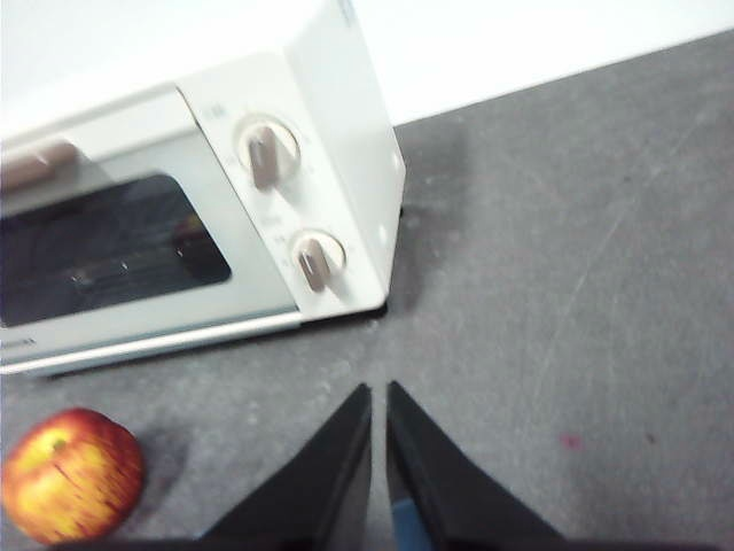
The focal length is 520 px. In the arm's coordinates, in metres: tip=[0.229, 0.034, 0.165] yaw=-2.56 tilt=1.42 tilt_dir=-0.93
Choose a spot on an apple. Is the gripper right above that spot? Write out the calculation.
Apple: pixel (72, 475)
Where the gripper would land: below the image
Offset right in the image ≈ -0.207 m
Offset up in the image ≈ 0.094 m
Image right, in the arm's axes = (cos(yaw), sin(yaw)) = (cos(-2.56), sin(-2.56)) = (-0.836, -0.549)
Image up, in the arm's axes = (-sin(yaw), cos(yaw)) = (0.549, -0.836)
Move = offset right × image right + offset up × image up = -0.207 × (-0.836, -0.549) + 0.094 × (0.549, -0.836) = (0.225, 0.035) m
New position = tip + move = (0.229, 0.034) + (0.225, 0.035) = (0.454, 0.069) m
Distance to move = √(0.225² + 0.035²) = 0.228 m
Lined up (within 0.02 m)? 0.228 ≥ 0.02, so no
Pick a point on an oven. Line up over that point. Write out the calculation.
Oven: pixel (196, 195)
Where the gripper would land: below the image
Offset right in the image ≈ -0.119 m
Offset up in the image ≈ 0.211 m
Image right, in the arm's axes = (cos(yaw), sin(yaw)) = (cos(-2.56), sin(-2.56)) = (-0.836, -0.549)
Image up, in the arm's axes = (-sin(yaw), cos(yaw)) = (0.549, -0.836)
Move = offset right × image right + offset up × image up = -0.119 × (-0.836, -0.549) + 0.211 × (0.549, -0.836) = (0.215, -0.111) m
New position = tip + move = (0.229, 0.034) + (0.215, -0.111) = (0.444, -0.077) m
Distance to move = √(0.215² + (-0.111)²) = 0.242 m
Lined up before the move (within 0.02 m)? 0.242 ≥ 0.02, so no
